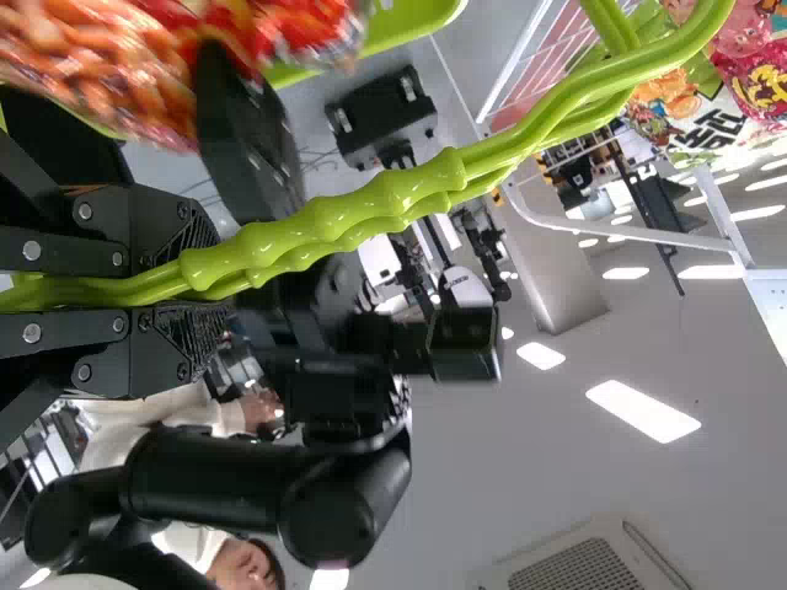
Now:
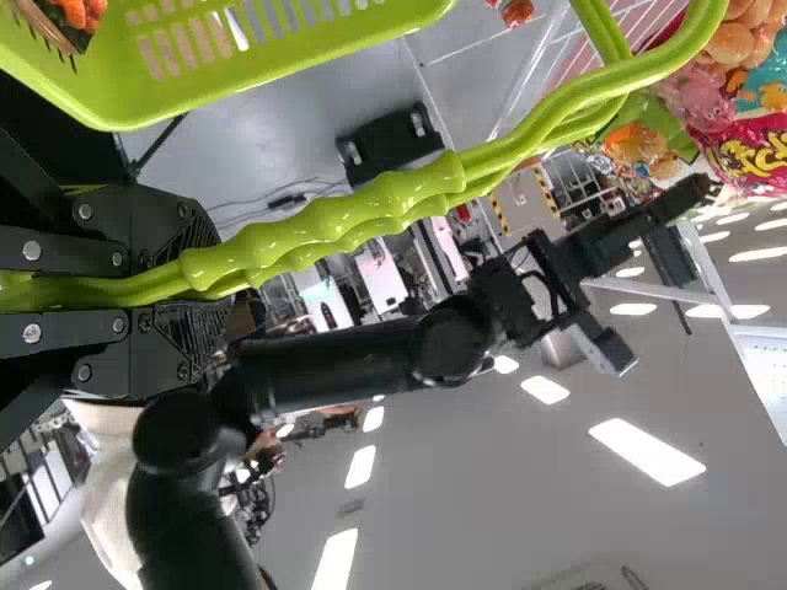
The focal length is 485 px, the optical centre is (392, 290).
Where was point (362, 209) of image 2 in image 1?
moved
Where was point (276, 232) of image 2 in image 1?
moved
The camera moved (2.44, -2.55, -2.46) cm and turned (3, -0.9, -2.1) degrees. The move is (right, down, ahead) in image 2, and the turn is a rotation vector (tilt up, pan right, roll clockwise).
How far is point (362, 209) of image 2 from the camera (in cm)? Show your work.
Match in image 1: it moved, so can't triangulate
Depth ≈ 15.8 cm
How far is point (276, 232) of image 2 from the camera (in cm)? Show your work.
Match in image 1: it moved, so can't triangulate
Depth ≈ 15.7 cm
